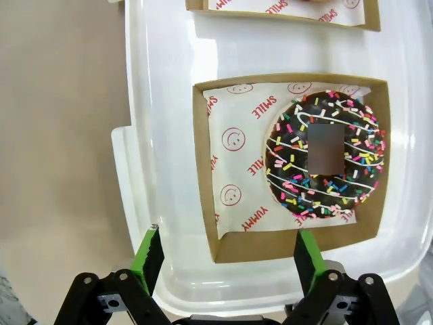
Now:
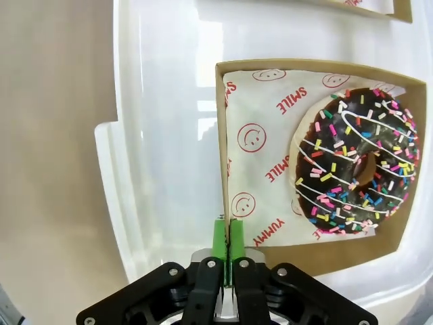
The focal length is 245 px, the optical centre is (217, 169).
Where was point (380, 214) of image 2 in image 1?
[348, 200]
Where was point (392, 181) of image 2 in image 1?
[356, 170]
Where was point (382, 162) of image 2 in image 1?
[345, 154]
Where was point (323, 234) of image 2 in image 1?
[304, 221]
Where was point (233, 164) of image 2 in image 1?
[218, 161]
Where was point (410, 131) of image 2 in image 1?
[368, 124]
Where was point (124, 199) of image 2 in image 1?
[133, 193]
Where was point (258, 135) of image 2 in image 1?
[238, 137]
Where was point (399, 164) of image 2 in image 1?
[360, 154]
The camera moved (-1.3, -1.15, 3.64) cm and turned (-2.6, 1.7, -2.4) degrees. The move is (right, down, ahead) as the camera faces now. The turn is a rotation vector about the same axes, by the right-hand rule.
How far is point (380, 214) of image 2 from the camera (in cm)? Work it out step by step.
Same point in image 1: (348, 200)
Lens distortion: too large to triangulate
Depth by eye ≈ 13.0 cm
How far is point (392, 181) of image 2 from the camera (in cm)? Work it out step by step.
Same point in image 1: (356, 170)
Lens distortion: too large to triangulate
Depth by eye ≈ 12.1 cm
